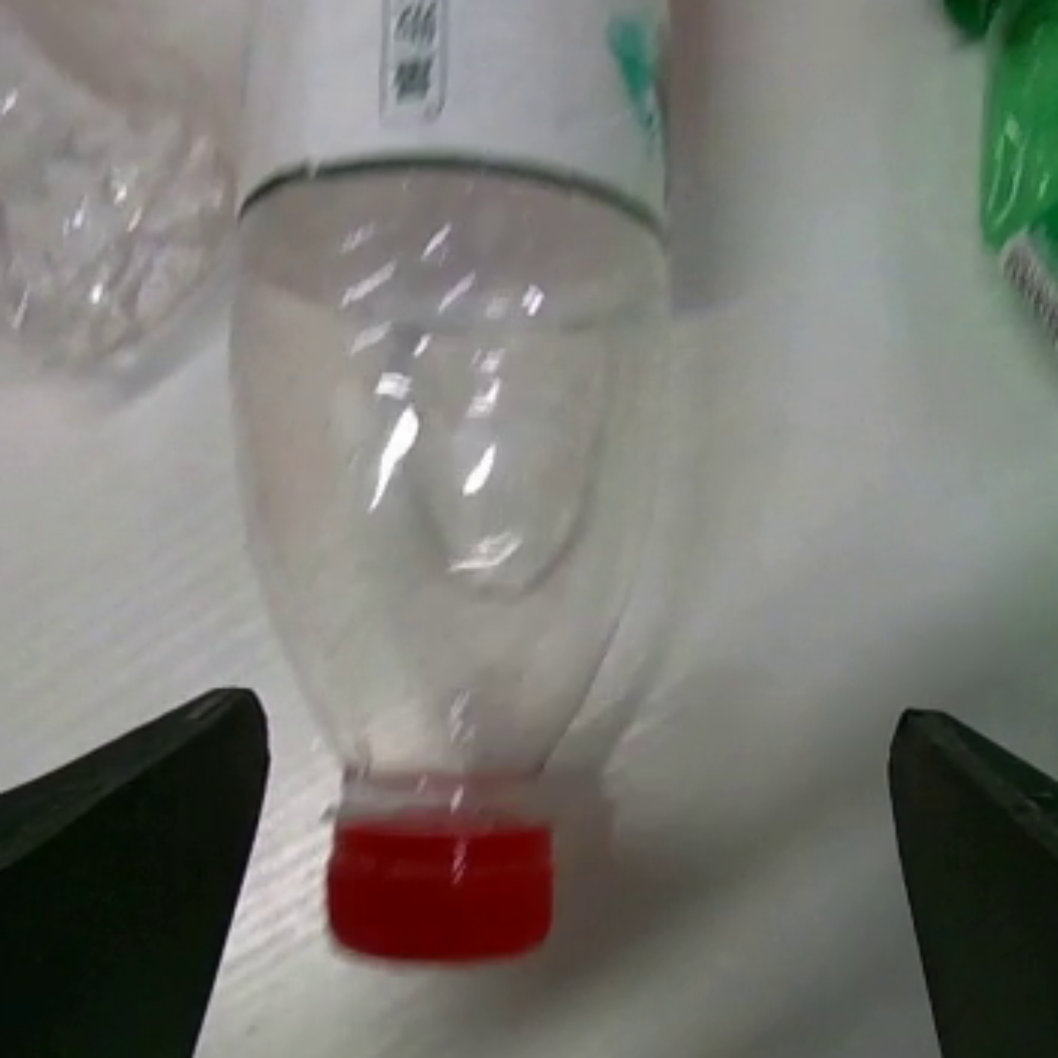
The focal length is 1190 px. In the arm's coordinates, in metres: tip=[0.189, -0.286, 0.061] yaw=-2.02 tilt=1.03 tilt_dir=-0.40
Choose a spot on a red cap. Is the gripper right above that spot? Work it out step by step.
Red cap: pixel (422, 891)
Where the gripper would land: (604, 744)
Error right in the picture ≈ -0.021 m
Error up in the picture ≈ -0.020 m
Picture right, in the arm's axes = (cos(yaw), sin(yaw)) = (cos(-2.02), sin(-2.02)) = (-0.434, -0.901)
Picture up, in the arm's axes = (-sin(yaw), cos(yaw)) = (0.901, -0.434)
Move = error right × picture right + error up × picture up = -0.021 × (-0.434, -0.901) + (-0.020) × (0.901, -0.434) = (-0.009, 0.028) m
Goal = tip + move = (0.189, -0.286) + (-0.009, 0.028) = (0.180, -0.258) m
Distance to move = √((-0.009)² + 0.028²) = 0.029 m
Lined up (within 0.02 m)? 0.029 ≥ 0.02, so no
